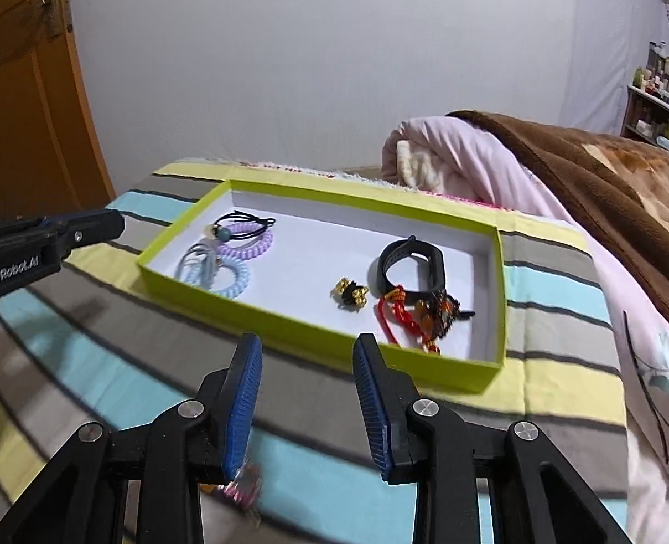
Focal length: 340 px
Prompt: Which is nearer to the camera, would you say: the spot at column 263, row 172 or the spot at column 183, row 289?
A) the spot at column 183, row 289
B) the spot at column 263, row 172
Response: A

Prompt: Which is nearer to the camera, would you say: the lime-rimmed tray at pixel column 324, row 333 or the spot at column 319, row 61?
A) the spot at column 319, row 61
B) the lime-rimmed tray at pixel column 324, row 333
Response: B

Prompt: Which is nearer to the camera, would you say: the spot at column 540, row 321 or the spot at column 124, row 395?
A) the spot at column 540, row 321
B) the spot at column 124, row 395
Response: B

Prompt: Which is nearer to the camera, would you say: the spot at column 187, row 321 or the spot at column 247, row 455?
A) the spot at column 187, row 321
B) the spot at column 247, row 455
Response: B

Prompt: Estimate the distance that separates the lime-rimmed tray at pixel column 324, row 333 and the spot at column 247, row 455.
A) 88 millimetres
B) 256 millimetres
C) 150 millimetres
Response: A

